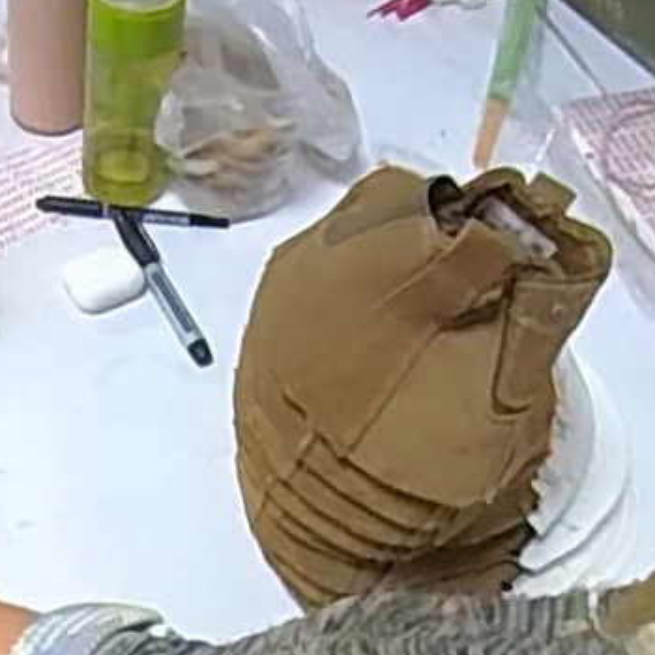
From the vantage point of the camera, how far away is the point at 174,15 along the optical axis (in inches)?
30.39

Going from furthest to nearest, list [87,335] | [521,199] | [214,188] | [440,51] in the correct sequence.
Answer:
1. [440,51]
2. [214,188]
3. [87,335]
4. [521,199]

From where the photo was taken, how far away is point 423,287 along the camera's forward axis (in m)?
0.527

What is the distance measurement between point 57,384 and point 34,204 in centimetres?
16.3

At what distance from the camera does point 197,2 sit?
92.0cm

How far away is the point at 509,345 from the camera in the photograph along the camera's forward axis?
1.814 feet

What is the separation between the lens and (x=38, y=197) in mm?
897

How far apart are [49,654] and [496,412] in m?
0.328

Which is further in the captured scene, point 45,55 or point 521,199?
point 45,55

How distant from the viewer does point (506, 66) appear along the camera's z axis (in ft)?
3.590

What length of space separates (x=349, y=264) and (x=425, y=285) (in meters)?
0.050

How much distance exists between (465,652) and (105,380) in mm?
601

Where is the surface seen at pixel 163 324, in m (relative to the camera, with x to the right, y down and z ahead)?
(-0.115, -0.002, 0.835)

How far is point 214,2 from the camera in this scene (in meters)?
0.925

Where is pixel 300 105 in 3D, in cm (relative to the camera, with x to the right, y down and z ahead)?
(-2.0, -16.1, 87.2)

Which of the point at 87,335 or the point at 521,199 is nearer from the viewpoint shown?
the point at 521,199

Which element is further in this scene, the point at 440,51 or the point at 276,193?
the point at 440,51

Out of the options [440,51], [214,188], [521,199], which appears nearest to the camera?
[521,199]

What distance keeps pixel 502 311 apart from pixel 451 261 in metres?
0.037

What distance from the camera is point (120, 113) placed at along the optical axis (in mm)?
916

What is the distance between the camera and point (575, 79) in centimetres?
109.8

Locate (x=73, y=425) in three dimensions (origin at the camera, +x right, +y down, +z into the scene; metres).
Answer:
(-0.170, 0.066, 0.794)

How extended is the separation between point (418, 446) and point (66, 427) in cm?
30.6
